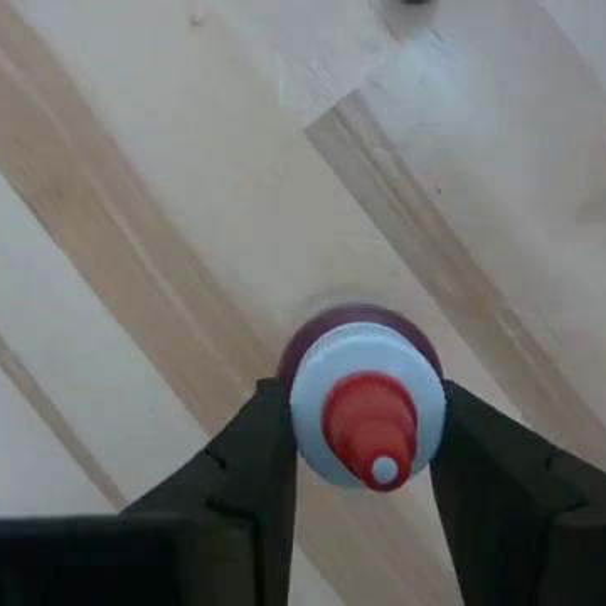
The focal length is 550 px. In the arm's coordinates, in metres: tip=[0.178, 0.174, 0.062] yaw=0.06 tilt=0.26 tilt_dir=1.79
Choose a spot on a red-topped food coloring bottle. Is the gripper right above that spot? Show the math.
Red-topped food coloring bottle: pixel (364, 413)
Going straight down, the gripper lands at: (361, 399)
Error right in the image: about -0.001 m
Error up in the image: about 0.005 m, after correcting for the viewing angle (in raw pixels, the point is below the landing spot)
Image right, in the arm's axes = (cos(yaw), sin(yaw)) = (cos(0.06), sin(0.06)) = (0.998, 0.060)
Image up, in the arm's axes = (-sin(yaw), cos(yaw)) = (-0.060, 0.998)
Move = error right * image right + error up * image up = -0.001 * (0.998, 0.060) + 0.005 * (-0.060, 0.998) = (-0.001, 0.005) m
Target = tip + move = (0.178, 0.174) + (-0.001, 0.005) = (0.177, 0.179) m
Length of the move = sqrt((-0.001)^2 + 0.005^2) = 0.005 m
Lined up (within 0.02 m)? 0.005 < 0.02, so yes
